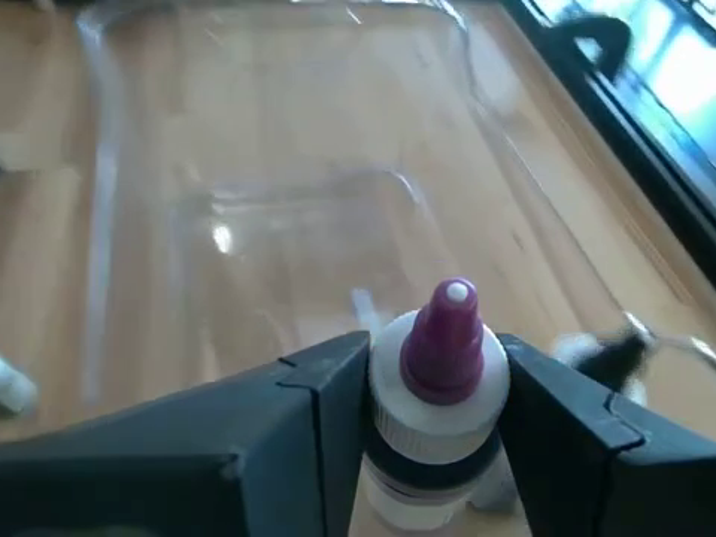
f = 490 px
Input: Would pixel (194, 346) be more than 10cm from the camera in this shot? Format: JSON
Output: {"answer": true}
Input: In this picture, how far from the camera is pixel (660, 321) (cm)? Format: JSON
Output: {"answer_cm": 26.0}
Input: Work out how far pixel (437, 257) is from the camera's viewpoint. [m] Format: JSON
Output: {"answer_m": 0.279}
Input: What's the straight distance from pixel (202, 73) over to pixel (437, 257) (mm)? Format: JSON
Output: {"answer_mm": 237}
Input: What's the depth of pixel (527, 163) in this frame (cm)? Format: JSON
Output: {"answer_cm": 33.5}
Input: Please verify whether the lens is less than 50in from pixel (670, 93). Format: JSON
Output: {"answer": false}
